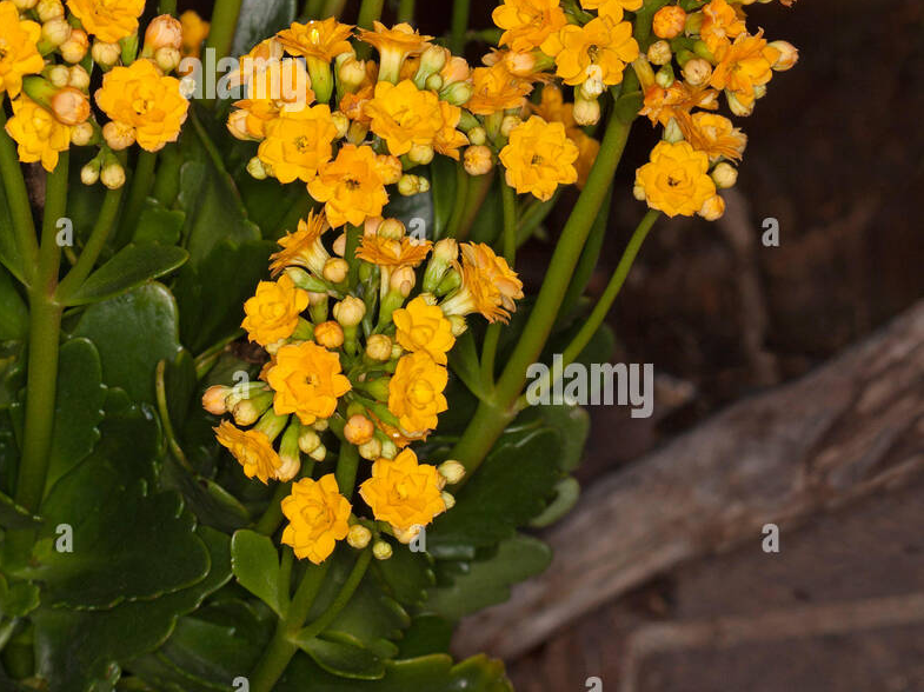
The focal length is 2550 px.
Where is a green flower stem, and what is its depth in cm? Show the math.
Position in the image: (558, 268)
Edge pixels: (470, 467), (636, 94)
Apparent span = √((636 - 470)² + (467 - 94)²) = 408 px
Real span ≈ 6.7 cm
Distance from the camera = focal length · real span / apparent span = 2550 · 6.7 / 408 = 41.9 cm
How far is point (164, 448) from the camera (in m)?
0.444
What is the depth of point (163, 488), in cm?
44.6
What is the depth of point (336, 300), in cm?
40.6
